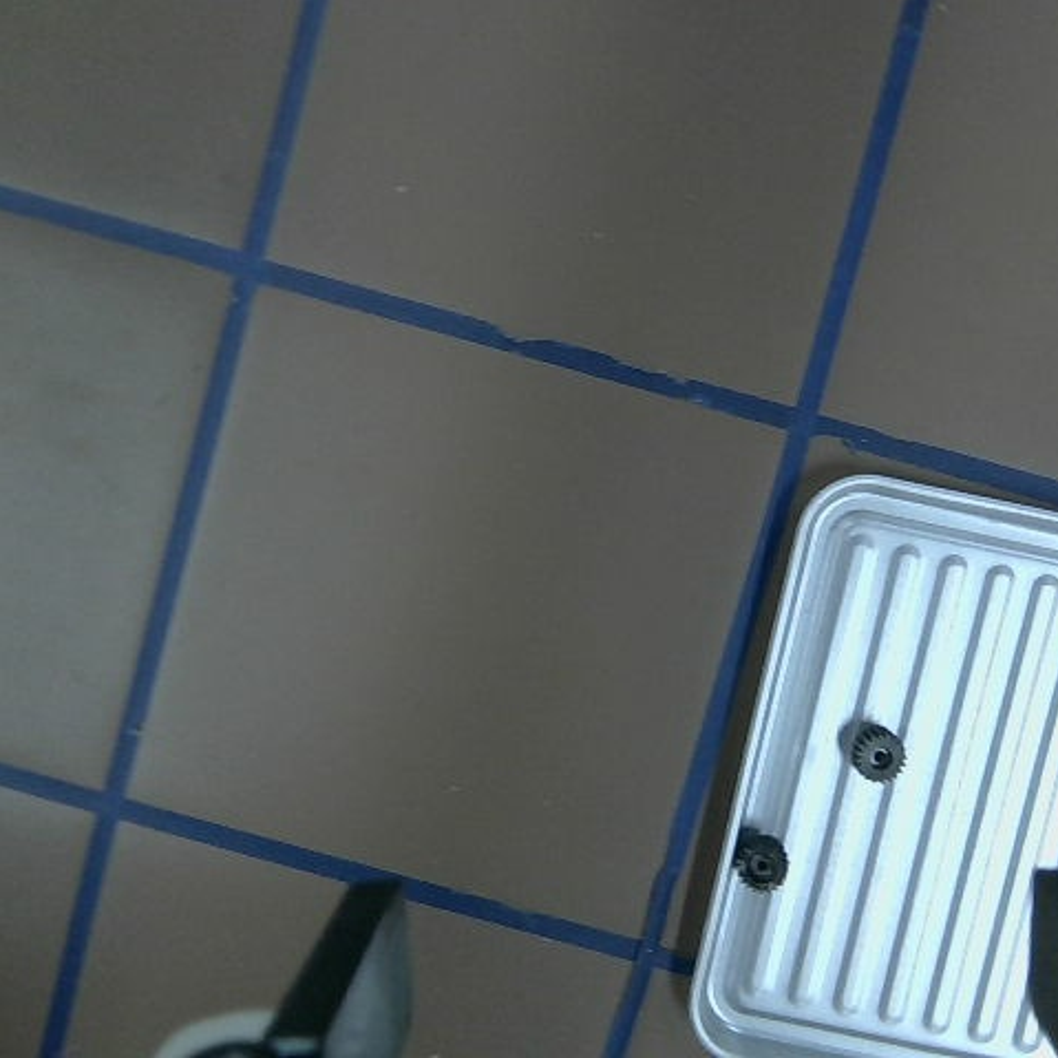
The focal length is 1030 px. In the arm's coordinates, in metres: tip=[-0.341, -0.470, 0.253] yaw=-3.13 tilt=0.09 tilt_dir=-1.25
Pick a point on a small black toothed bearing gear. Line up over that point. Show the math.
Small black toothed bearing gear: pixel (880, 754)
Going straight down, the gripper lands at: (686, 653)
Gap right in the picture ≈ 0.078 m
Gap up in the picture ≈ -0.044 m
Picture right, in the arm's axes = (cos(yaw), sin(yaw)) = (cos(-3.13), sin(-3.13)) = (-1.000, -0.012)
Picture up, in the arm's axes = (-sin(yaw), cos(yaw)) = (0.012, -1.000)
Move = gap right * picture right + gap up * picture up = 0.078 * (-1.000, -0.012) + (-0.044) * (0.012, -1.000) = (-0.079, 0.043) m
New position = tip + move = (-0.341, -0.470) + (-0.079, 0.043) = (-0.420, -0.427) m
Distance to move = sqrt((-0.079)^2 + 0.043^2) = 0.090 m
Lined up to begin with (within 0.02 m)? 0.090 >= 0.02, so no
